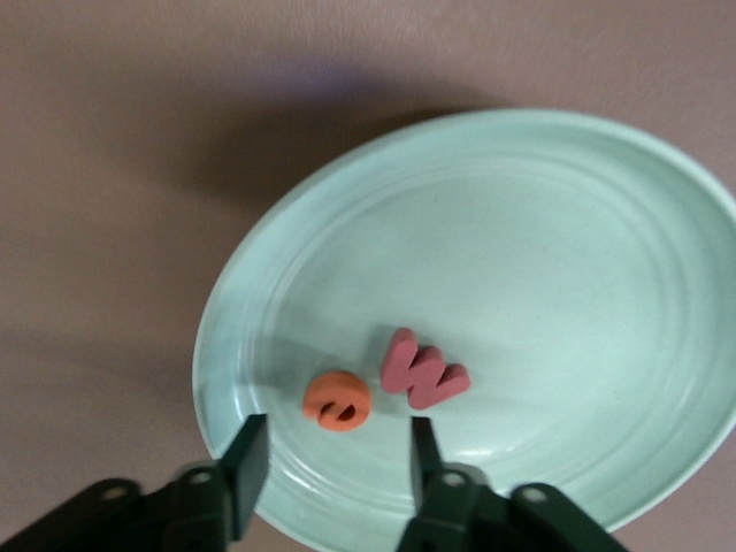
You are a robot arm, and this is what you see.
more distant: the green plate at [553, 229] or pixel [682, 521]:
pixel [682, 521]
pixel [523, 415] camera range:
0.190 metres
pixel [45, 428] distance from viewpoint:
0.186 metres
